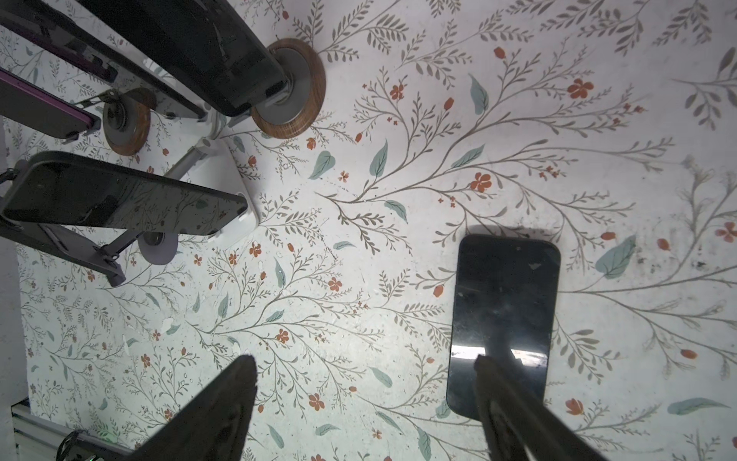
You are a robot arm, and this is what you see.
fingertips to the floral-printed table sheet seen at <398, 239>, forward component along the tool axis only? Use cm.
Approx. 14.4cm.
aligned with the floral-printed table sheet seen at <398, 239> within 2.1cm? Reply YES or NO.
NO.
